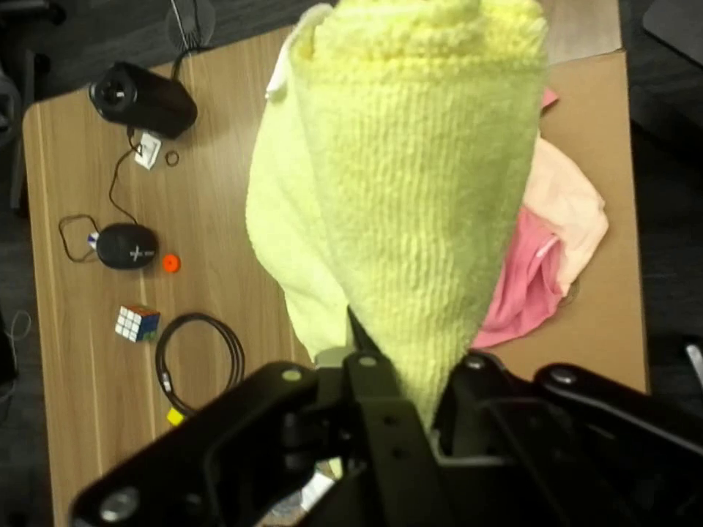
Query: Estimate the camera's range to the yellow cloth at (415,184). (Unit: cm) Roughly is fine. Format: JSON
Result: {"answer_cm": 12}
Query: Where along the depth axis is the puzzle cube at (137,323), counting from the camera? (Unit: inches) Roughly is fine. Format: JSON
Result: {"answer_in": 43}
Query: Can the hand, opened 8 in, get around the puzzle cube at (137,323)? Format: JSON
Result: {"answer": true}
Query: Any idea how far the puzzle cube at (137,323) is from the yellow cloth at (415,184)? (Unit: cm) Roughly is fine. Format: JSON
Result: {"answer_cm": 103}
